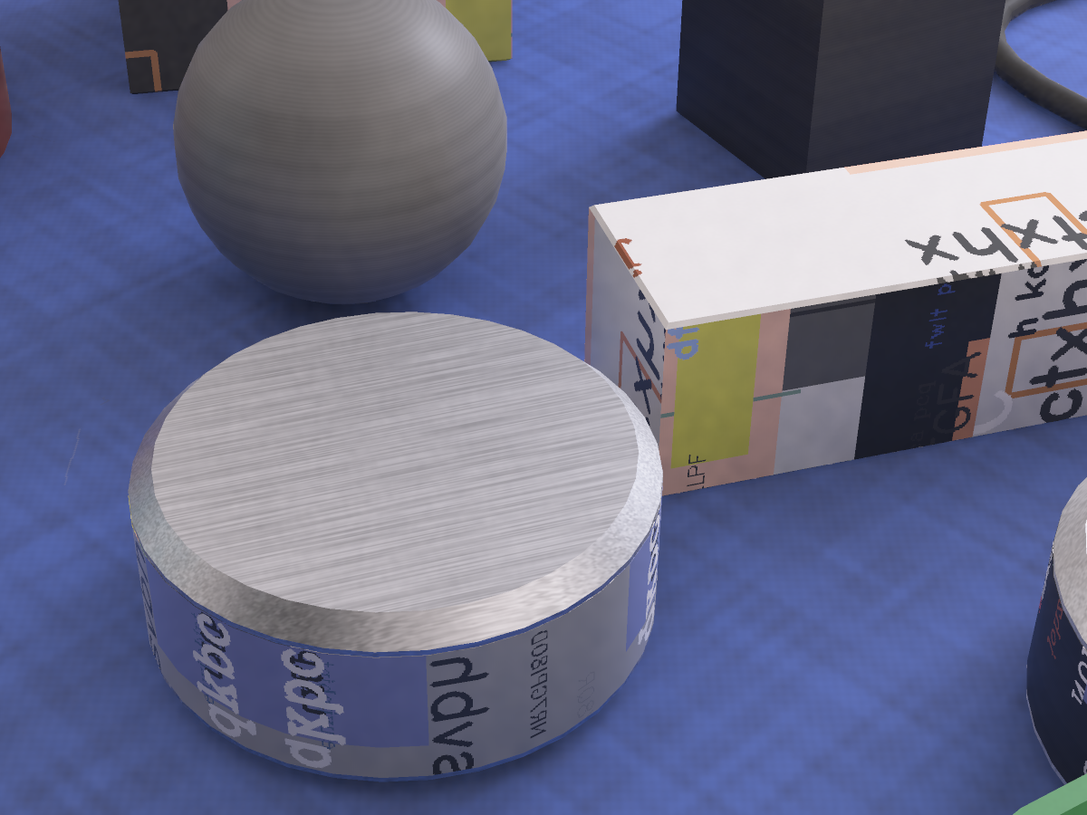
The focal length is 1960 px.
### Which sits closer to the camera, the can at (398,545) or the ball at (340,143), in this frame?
can

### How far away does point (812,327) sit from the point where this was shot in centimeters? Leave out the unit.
34.4

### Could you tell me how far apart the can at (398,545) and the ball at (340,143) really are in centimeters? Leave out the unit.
10.0

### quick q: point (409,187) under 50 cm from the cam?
yes

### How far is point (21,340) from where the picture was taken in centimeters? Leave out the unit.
39.6

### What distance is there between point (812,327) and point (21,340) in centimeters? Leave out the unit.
16.1

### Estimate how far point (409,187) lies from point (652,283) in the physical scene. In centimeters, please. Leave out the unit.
5.4

